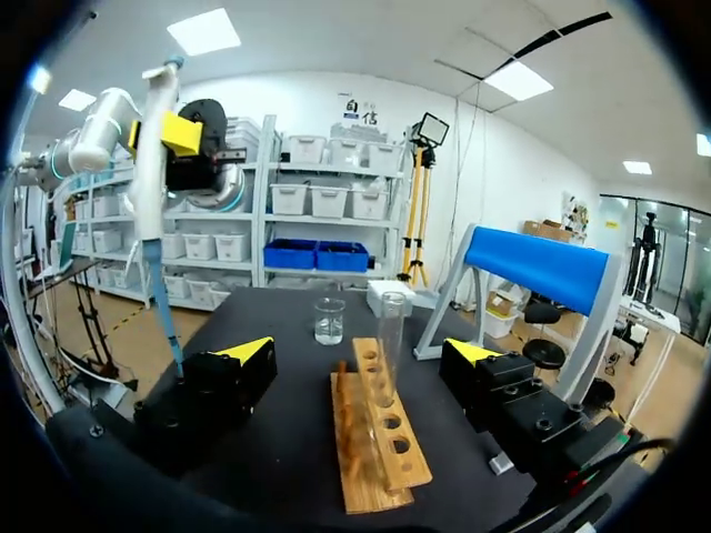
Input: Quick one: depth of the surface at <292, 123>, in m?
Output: 2.08 meters.
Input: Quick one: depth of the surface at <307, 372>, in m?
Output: 0.37 meters.
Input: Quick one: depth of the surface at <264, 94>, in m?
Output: 1.94 meters.
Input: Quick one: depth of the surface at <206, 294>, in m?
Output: 1.77 meters.
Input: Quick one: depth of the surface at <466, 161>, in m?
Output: 2.46 meters.
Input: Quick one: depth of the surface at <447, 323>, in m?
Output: 0.58 meters.
